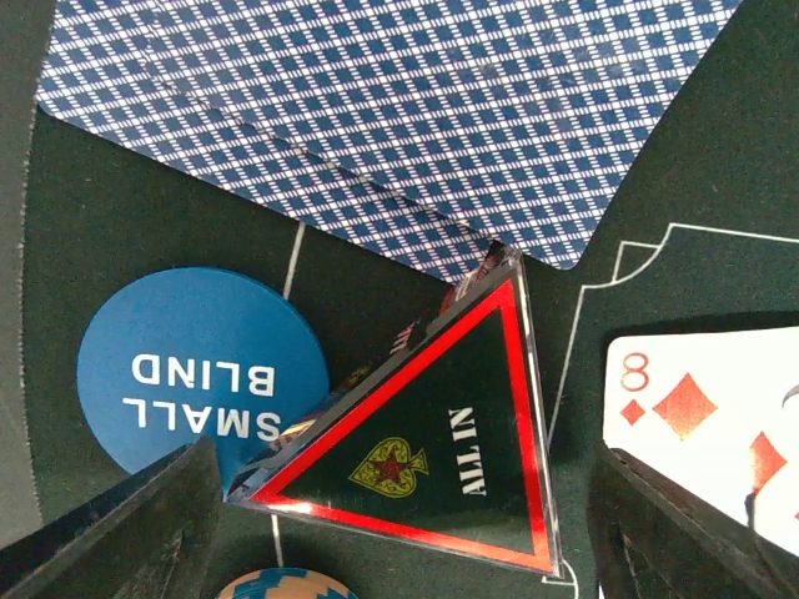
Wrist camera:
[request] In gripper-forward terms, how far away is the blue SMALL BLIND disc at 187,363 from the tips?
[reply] 0.7 cm
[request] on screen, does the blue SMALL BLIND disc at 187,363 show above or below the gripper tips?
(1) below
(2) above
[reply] 2
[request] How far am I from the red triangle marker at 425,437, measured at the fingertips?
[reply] 1.2 cm
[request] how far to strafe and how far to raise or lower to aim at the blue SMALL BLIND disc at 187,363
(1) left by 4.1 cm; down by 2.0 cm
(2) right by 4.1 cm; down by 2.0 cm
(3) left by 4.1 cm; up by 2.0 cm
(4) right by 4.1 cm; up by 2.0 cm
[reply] 3
